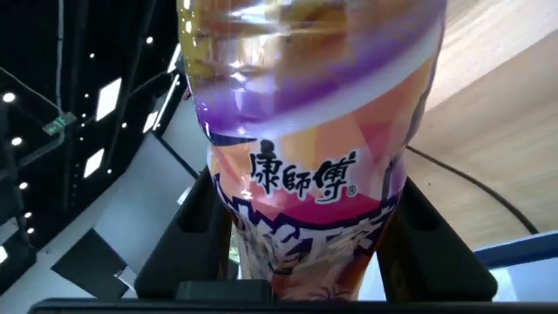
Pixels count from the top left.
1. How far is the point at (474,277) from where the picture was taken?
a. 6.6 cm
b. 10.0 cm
a
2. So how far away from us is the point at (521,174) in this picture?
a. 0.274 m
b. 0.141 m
a
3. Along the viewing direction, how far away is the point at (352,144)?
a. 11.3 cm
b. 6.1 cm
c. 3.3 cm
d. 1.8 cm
b
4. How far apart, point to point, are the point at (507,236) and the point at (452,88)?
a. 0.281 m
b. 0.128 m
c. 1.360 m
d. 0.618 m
a
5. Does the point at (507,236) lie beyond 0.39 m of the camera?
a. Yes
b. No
b
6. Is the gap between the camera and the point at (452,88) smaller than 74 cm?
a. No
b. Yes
b
